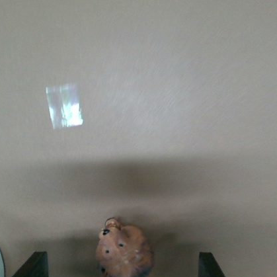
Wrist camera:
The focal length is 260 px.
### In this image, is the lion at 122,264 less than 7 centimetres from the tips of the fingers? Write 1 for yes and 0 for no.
1

